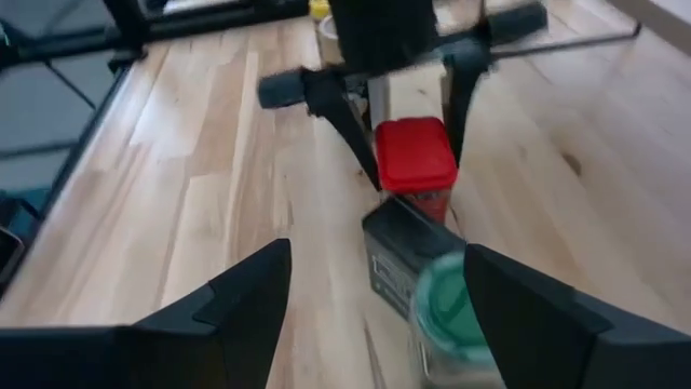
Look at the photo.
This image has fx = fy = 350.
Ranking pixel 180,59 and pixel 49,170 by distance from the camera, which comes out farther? pixel 180,59
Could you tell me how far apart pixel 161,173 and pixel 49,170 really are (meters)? 0.176
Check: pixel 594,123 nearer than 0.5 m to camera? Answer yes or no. yes
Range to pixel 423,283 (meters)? 0.140
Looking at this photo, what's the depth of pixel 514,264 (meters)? 0.089
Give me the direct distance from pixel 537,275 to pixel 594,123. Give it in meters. 0.335
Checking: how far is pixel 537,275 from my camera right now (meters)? 0.083
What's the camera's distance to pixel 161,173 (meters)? 0.367
